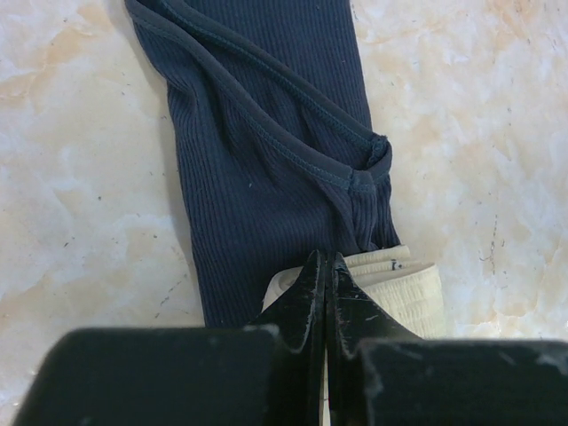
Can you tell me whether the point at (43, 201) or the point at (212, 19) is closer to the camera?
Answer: point at (43, 201)
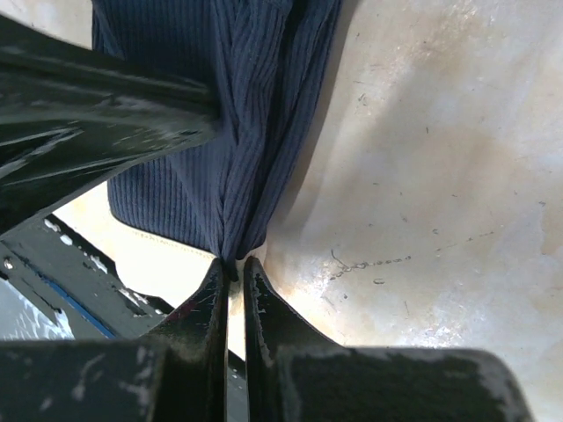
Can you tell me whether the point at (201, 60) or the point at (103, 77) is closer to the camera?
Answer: point at (103, 77)
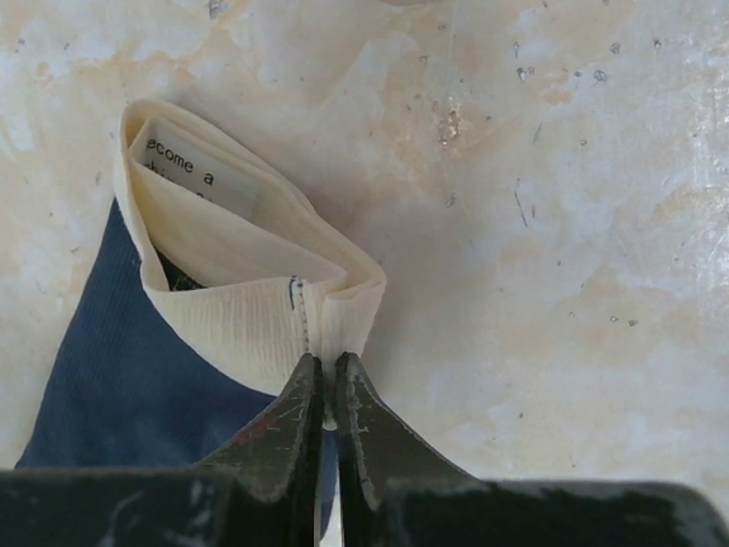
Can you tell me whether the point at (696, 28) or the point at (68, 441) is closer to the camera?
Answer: point at (696, 28)
